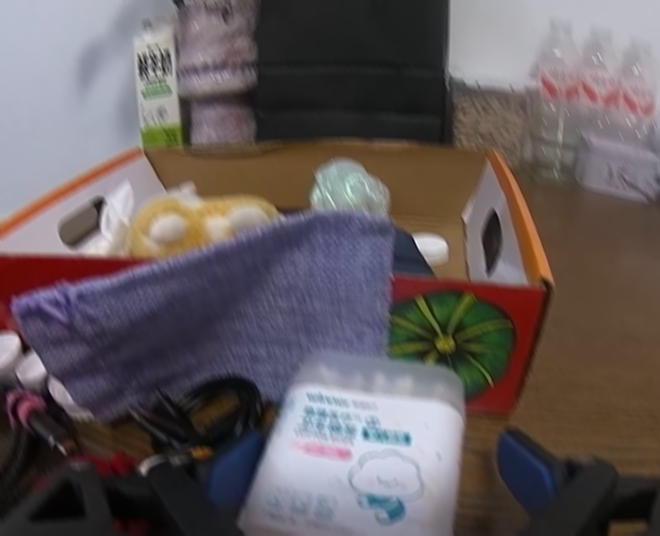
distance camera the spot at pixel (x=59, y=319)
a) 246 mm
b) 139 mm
b) 139 mm
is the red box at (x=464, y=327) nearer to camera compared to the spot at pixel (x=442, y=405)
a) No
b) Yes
a) No
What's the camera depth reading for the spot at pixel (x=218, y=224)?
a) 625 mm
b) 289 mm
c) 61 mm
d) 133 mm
b) 289 mm
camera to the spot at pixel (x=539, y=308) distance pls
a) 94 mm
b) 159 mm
b) 159 mm
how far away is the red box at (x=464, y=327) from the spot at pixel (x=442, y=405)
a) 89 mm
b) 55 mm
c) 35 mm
b) 55 mm
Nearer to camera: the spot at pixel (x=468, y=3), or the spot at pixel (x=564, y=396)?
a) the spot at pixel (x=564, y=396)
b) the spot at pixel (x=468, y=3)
a) the spot at pixel (x=564, y=396)
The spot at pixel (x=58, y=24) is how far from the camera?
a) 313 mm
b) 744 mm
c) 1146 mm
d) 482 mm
b) 744 mm
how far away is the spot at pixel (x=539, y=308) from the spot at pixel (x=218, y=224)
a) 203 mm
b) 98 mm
a) 203 mm
